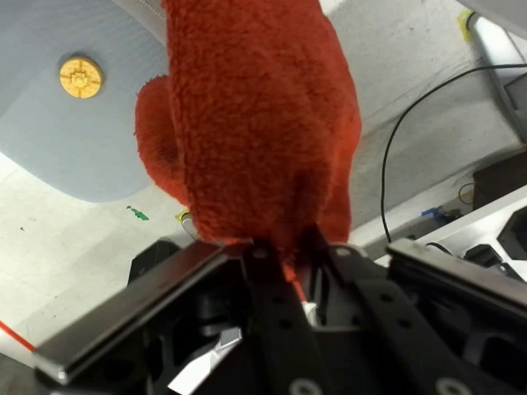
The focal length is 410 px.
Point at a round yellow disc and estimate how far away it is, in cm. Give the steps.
Location: (80, 73)
Edges: (60, 77), (101, 77)
Apparent span = 101 - 60 = 41 px
Real span ~ 7.2 cm
Distance = focal length * real span / apparent span = 410 * 7.2 / 41 = 72.0 cm
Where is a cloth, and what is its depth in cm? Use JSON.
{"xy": [248, 121], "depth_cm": 13.8}
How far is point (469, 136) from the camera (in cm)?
126.6
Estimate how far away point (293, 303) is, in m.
0.100
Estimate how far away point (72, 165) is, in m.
0.855
